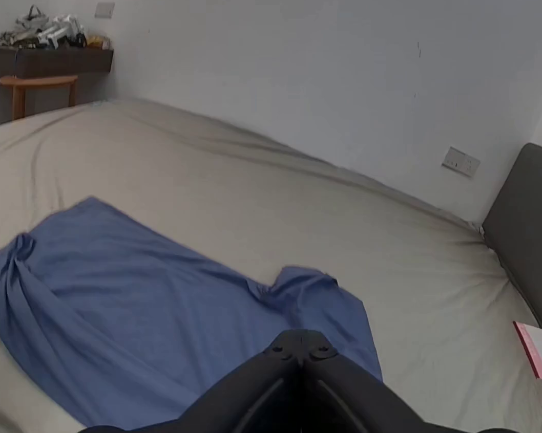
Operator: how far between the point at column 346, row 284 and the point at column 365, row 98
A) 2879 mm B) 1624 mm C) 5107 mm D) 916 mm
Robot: D
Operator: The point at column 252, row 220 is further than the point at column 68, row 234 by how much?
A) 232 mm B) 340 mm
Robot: A
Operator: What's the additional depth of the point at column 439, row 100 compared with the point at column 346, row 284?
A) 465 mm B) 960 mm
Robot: A
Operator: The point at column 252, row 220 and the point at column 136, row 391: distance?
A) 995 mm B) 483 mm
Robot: B
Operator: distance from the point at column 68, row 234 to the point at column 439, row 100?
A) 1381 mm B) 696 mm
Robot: A
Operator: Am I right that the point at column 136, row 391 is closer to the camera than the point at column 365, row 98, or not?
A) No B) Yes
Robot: B
